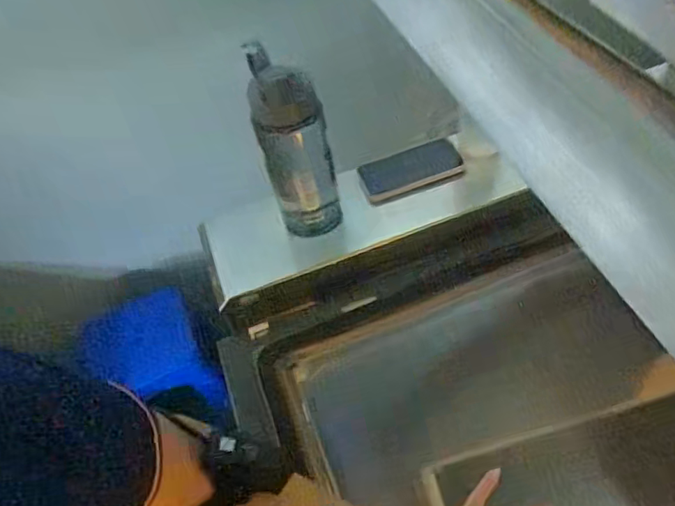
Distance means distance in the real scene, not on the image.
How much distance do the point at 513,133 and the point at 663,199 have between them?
25.8cm

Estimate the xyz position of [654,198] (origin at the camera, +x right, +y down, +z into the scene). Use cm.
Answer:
(49.4, -8.4, 80.6)

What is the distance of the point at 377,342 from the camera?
0.743m

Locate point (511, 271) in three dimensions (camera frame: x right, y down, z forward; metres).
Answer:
(0.253, 0.027, 0.770)

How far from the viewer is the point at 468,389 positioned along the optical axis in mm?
709

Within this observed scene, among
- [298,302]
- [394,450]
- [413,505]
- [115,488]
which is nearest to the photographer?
[115,488]

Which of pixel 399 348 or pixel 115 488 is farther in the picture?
pixel 399 348

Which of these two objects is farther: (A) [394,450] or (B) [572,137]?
(B) [572,137]

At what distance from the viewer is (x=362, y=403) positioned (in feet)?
2.355

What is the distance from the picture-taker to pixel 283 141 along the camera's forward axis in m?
0.682

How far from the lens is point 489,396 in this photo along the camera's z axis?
0.698 metres

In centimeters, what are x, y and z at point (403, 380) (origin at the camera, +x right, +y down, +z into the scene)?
(8.9, 17.3, 72.7)

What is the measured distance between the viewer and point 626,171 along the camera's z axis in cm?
80.7

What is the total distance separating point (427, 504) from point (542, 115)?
0.544 m

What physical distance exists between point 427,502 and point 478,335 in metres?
0.235

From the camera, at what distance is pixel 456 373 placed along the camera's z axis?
71.9cm

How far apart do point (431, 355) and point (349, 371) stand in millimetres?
115

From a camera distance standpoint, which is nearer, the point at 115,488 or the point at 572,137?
the point at 115,488

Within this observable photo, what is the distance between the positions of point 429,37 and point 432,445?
52.5cm

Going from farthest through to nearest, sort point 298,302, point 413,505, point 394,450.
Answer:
point 298,302 > point 394,450 > point 413,505

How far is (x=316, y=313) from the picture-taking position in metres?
0.773

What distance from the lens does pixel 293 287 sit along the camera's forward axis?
779mm

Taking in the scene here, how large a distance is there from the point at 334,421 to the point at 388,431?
7.2 centimetres
